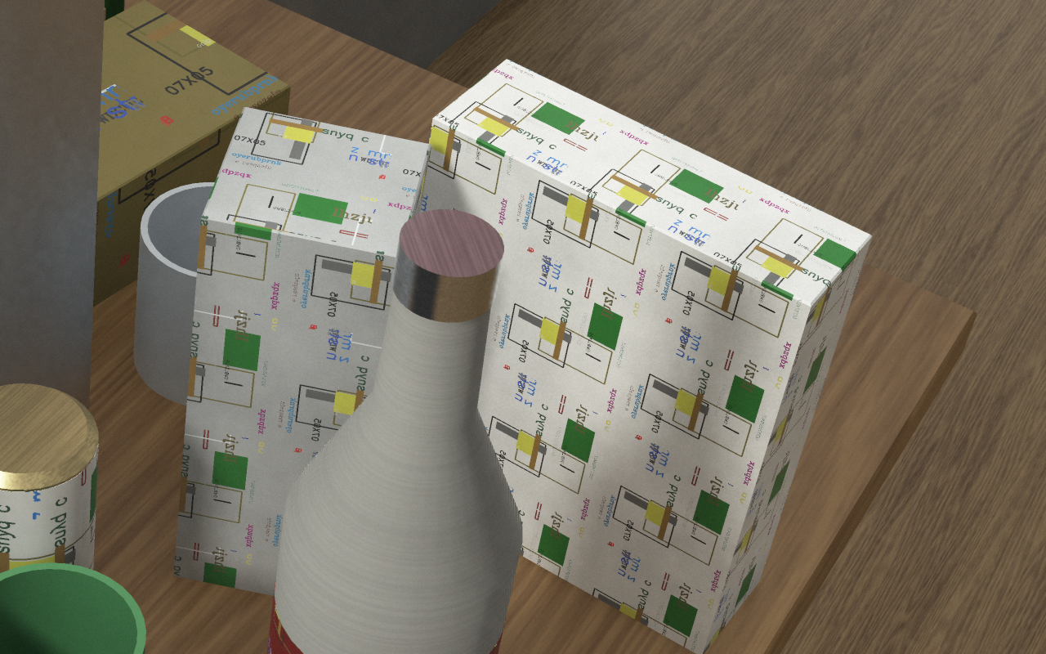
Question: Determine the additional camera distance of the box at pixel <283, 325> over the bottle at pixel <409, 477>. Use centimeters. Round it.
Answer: about 16 centimeters

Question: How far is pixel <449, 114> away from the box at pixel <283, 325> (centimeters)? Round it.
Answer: about 11 centimeters

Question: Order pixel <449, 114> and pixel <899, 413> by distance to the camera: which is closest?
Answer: pixel <449, 114>

